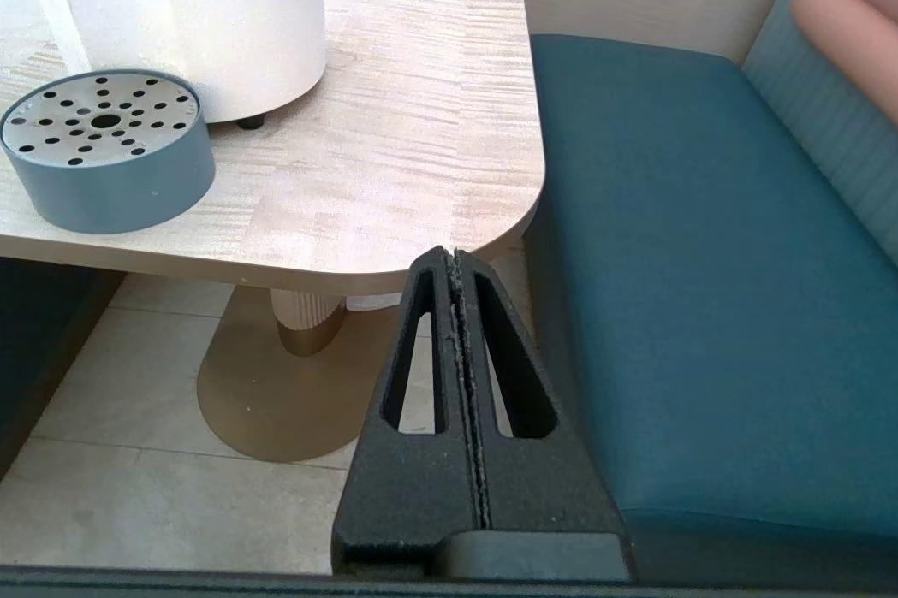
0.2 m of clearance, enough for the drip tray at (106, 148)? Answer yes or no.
yes
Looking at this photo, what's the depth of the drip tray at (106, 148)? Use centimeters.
It's roughly 31.5 cm from the lens.
